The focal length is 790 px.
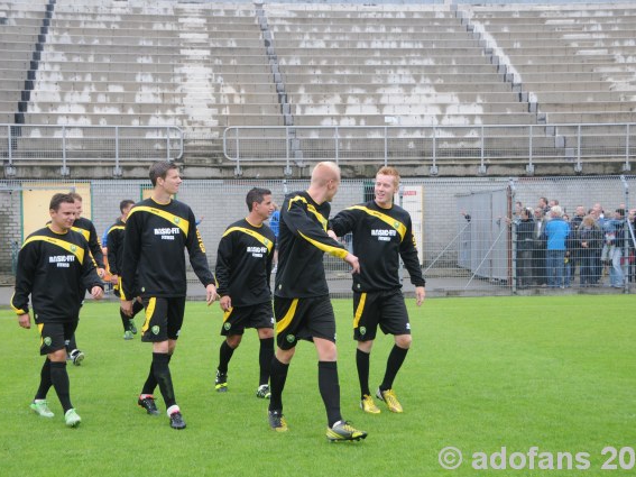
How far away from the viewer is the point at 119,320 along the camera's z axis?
560 inches

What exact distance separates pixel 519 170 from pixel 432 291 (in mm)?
6988

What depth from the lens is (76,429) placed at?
6429 millimetres

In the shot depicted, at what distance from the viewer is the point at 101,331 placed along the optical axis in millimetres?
12681

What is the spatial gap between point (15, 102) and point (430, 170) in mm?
13734

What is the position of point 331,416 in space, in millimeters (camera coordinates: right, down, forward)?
(101, 1339, 5911)

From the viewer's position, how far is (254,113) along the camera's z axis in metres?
26.4

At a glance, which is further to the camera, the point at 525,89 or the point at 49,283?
the point at 525,89

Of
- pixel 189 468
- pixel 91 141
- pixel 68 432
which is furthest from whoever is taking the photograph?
pixel 91 141

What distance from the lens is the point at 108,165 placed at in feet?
74.7

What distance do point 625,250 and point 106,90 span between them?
695 inches

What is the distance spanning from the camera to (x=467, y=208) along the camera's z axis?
20.0 meters

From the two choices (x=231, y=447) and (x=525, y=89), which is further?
(x=525, y=89)

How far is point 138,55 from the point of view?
95.5 ft

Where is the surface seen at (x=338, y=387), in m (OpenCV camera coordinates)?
(0.16, 1.15, 6.06)

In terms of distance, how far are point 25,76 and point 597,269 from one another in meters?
19.9

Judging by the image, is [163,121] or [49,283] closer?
[49,283]

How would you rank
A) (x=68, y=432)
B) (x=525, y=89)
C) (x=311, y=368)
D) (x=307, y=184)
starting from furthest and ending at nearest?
(x=525, y=89), (x=307, y=184), (x=311, y=368), (x=68, y=432)

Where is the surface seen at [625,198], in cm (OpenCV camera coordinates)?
(709, -93, 1822)

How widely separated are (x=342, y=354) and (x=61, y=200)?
4467 mm

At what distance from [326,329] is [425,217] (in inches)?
542

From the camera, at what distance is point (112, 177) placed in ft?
72.9

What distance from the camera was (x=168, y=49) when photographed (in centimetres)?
2965
